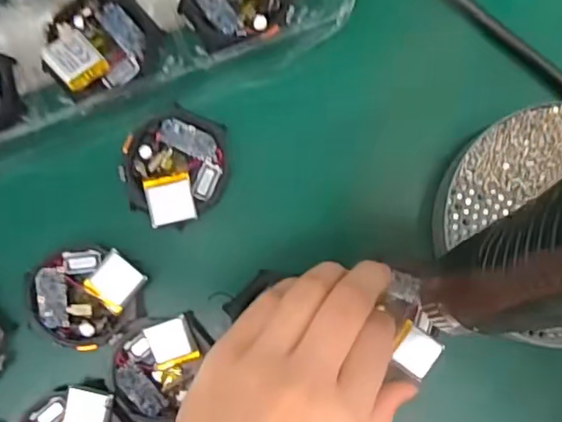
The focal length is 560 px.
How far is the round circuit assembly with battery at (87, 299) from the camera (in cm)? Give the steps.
Edges: (29, 282), (147, 282)
Real span: about 5.5 cm
Span in pixels = 147 - 29 = 118 px
Distance = focal length * real span / span in pixels = 560 * 5.5 / 118 = 26.1 cm
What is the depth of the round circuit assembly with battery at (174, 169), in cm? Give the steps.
Edges: (174, 110), (174, 226)
Real span: about 5.5 cm
Span in pixels = 226 - 110 = 116 px
Distance = focal length * real span / span in pixels = 560 * 5.5 / 116 = 26.6 cm
